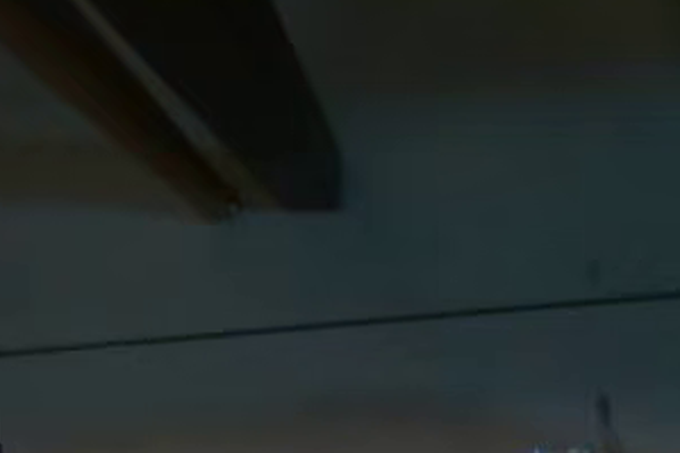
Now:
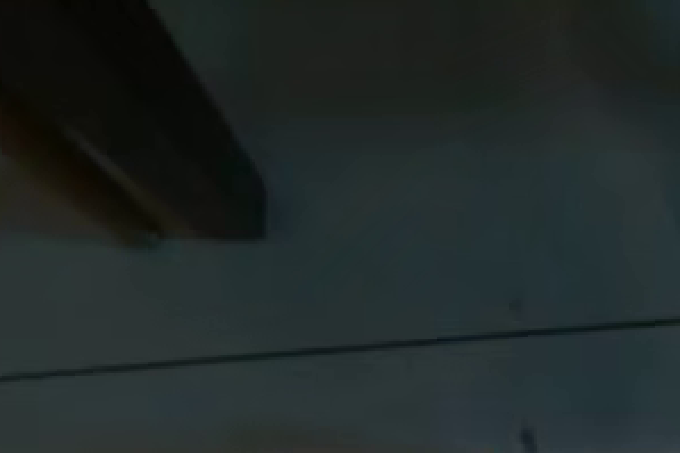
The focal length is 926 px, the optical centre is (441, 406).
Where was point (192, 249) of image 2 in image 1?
[268, 219]
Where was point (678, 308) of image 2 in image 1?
out of view
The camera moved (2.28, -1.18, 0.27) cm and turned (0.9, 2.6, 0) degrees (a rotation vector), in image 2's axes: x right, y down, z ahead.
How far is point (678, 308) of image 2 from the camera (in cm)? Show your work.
Same point in image 1: out of view, so can't triangulate
Estimated depth ≈ 66.2 cm
